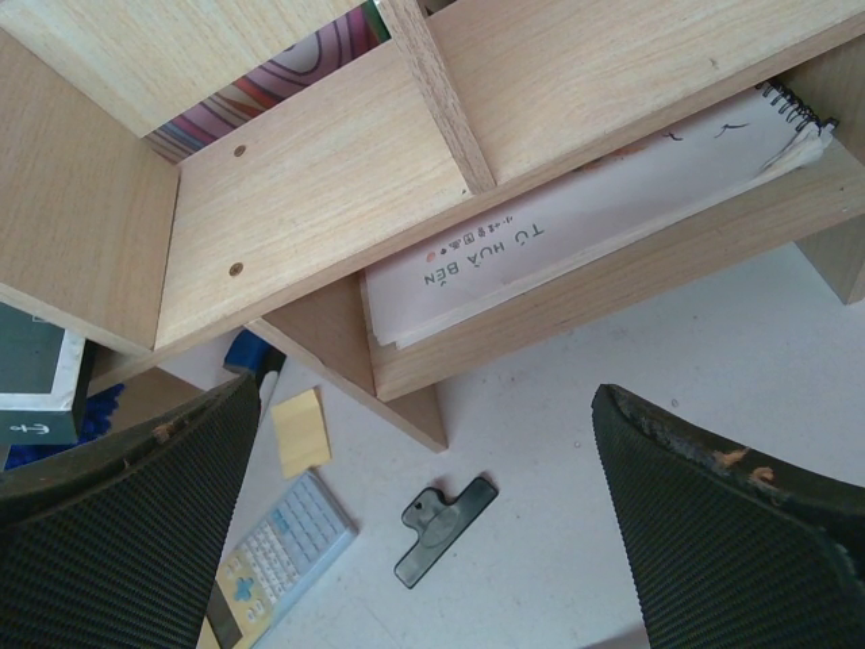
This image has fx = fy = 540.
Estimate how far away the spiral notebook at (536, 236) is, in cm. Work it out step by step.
Real span ≈ 28.7 cm
Edges: (370, 312), (811, 111)
Apparent span = √((811 − 370)² + (312 − 111)²) = 485 px
Distance from the camera = focal length × real span ÷ apparent span = 540 × 28.7 ÷ 485 = 32.0 cm
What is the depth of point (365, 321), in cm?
37.7
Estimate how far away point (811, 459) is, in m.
0.343
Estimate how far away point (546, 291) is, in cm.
33.4
